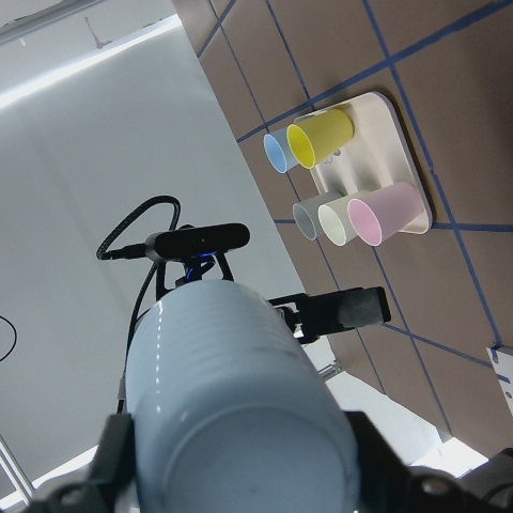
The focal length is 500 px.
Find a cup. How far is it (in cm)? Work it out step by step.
Position in the image: (315, 136)
Endpoints: (292, 153), (345, 113)
Apparent span = √((345 - 292)² + (153 - 113)²) = 66 px
Real span ≈ 10.1 cm
Depth = focal length × real span / apparent span = 500 × 10.1 / 66 = 76.5 cm
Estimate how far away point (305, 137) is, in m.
0.793
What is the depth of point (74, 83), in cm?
227.8
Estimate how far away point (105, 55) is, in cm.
229.5
